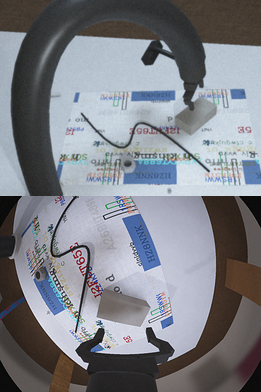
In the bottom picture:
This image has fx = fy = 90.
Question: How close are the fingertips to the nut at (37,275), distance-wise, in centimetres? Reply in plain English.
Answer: I estimate 25.7 cm.

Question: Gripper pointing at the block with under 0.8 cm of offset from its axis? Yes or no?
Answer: no

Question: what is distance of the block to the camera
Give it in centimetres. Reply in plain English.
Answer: I'd estimate 18.4 cm.

